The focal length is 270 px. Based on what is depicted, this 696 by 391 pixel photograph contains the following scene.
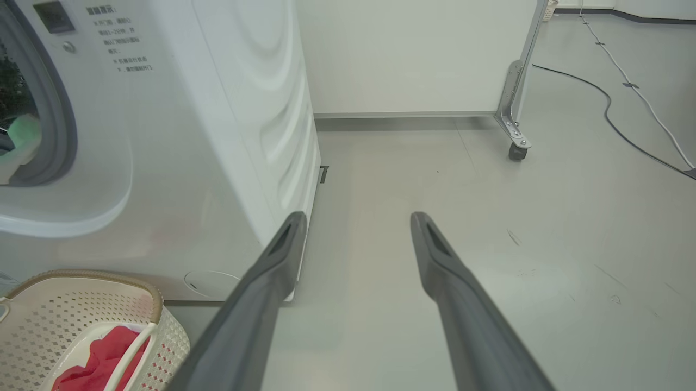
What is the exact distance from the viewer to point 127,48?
200 millimetres

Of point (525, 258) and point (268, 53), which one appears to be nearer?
point (268, 53)

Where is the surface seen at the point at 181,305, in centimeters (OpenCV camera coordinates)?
(-33.1, 18.9, 53.9)

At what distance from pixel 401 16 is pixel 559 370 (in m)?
0.879

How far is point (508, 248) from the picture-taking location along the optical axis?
0.593 meters

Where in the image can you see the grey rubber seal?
(63, 136)

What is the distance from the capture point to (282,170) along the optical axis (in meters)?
0.461

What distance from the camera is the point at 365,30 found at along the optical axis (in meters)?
0.748

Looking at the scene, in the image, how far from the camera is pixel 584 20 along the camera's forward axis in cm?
212.8

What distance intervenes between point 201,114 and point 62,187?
260 millimetres

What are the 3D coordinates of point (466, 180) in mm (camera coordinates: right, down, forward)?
(356, -97, 765)

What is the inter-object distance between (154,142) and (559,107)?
137.8 centimetres

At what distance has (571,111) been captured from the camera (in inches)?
40.12

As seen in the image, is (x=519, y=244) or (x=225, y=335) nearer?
(x=225, y=335)

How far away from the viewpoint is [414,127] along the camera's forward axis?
1.001 meters

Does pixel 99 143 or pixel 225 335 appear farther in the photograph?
pixel 99 143

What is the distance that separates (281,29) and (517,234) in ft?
2.196

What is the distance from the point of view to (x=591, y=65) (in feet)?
4.610
